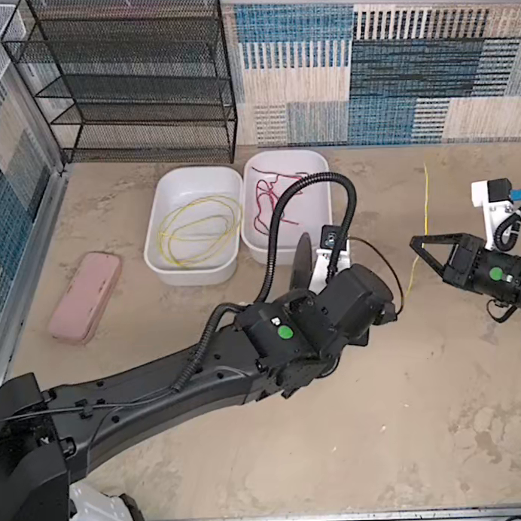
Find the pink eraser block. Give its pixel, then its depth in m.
(78, 312), 0.955 m
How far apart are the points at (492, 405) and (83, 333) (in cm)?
66.1
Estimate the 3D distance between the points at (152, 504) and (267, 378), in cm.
41.1
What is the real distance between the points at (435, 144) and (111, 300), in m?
0.749
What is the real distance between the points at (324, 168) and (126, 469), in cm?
61.2
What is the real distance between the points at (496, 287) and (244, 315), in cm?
31.4
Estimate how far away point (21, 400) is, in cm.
43.8
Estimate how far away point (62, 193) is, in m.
1.175
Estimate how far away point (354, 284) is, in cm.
57.3
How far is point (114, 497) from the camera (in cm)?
63.9
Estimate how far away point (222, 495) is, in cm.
79.9
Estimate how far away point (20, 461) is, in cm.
40.9
